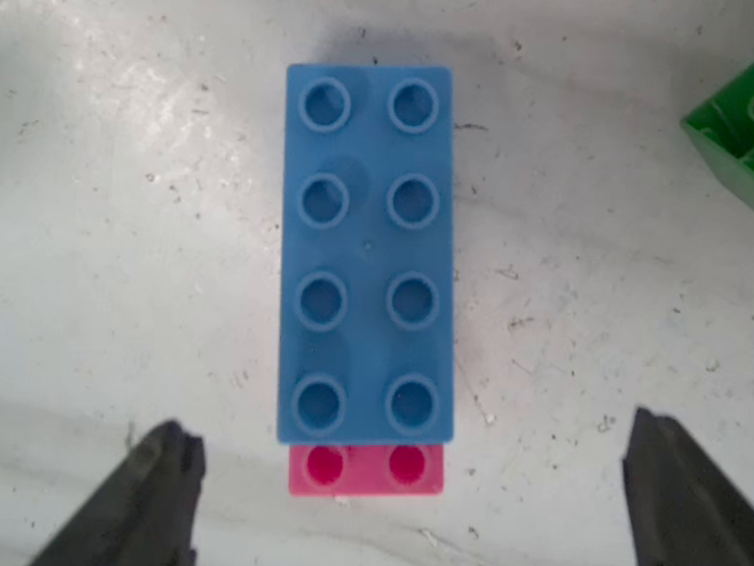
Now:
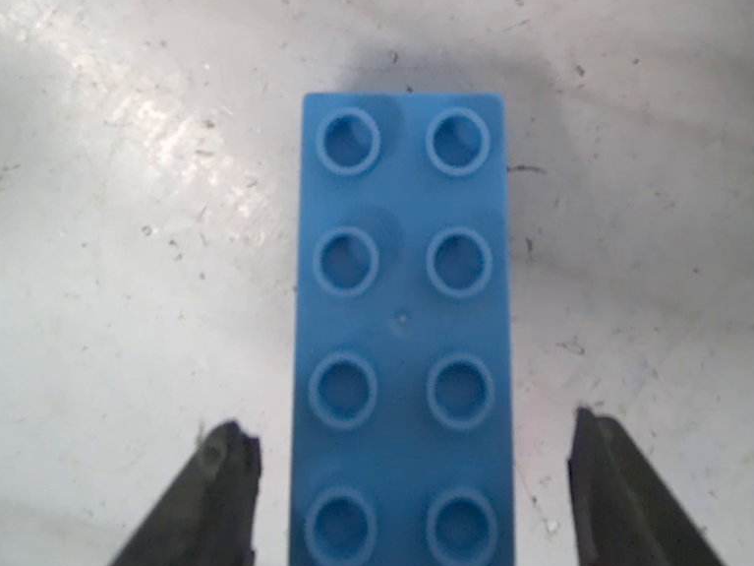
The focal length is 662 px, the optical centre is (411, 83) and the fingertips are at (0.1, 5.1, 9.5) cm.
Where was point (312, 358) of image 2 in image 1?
[295, 277]
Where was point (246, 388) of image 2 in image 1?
[236, 308]
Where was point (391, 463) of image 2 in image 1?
[358, 356]
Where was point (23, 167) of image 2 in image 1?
[41, 123]
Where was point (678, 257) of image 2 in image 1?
[596, 200]
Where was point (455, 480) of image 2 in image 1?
[408, 368]
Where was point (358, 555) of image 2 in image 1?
[331, 425]
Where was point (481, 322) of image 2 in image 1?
[430, 249]
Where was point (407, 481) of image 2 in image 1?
[370, 369]
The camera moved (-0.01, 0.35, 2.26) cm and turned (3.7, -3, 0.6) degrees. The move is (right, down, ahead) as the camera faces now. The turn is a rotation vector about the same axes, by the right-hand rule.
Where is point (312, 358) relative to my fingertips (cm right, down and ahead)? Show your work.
Match in image 1: (295, 277)
Lens distortion: small
Corrected for the turn = (295, 277) rotated by (-3.7, 3, -0.6) degrees = (331, 324)
Parallax in y = 324 - 358 = -34 px
Pixels from centre = 324 - 83 = 241 px
Depth = (focal length · move down - pixels from centre · move ahead) / parallax = (662 · 0.35 - 241 · 2.26) / (-34) = (231.7 - 544.66) / (-34) = -312.96 / (-34) = 9.2 cm
Right of the camera ≈ -1.4 cm
Down from the camera ≈ 3.6 cm
Offset = (right, down, depth) - fingertips = (-1.4, 3.6, 9.2) - (0.1, 5.1, 9.5) = (-1.5, -1.5, -0.3) cm
Between the fingers? maybe
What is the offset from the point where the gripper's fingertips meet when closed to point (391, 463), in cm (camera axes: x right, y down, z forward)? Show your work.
Match in image 1: (358, 356)
Lens distortion: small
Corrected for the turn = (358, 356) rotated by (-3.7, 3, -0.6) degrees = (395, 407)
Parallax in y = 407 - 463 = -56 px
Pixels from centre = 407 - 83 = 324 px
Depth = (focal length · move down - pixels from centre · move ahead) / parallax = (662 · 0.35 - 324 · 2.26) / (-56) = (231.7 - 732.24) / (-56) = -500.54 / (-56) = 8.9 cm
Right of the camera ≈ -0.3 cm
Down from the camera ≈ 4.8 cm
Offset = (right, down, depth) - fingertips = (-0.3, 4.8, 8.9) - (0.1, 5.1, 9.5) = (-0.4, -0.3, -0.6) cm
Between the fingers? yes
